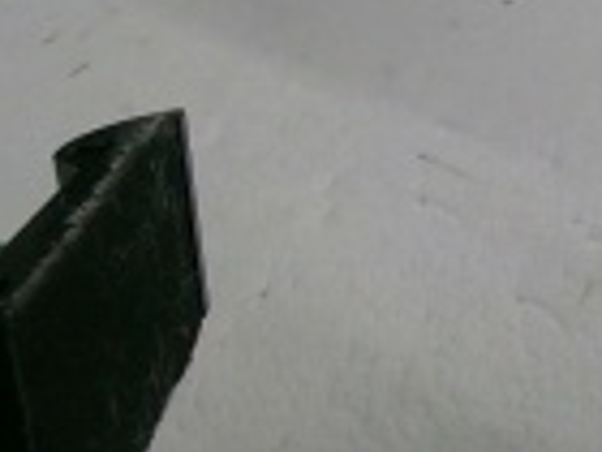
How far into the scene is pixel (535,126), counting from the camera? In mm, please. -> Its depth is about 190 mm.
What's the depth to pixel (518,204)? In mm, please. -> It's roughly 177 mm from the lens.
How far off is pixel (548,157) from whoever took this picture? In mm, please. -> 184 mm or so.
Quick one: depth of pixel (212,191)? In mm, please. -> Pixel (212,191) sits about 192 mm away.
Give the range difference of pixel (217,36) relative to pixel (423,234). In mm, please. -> Just about 46 mm.
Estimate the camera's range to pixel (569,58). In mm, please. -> Maybe 201 mm.
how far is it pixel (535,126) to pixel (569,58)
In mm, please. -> Around 23 mm.
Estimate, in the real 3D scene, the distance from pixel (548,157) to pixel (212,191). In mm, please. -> Roughly 68 mm in a straight line.
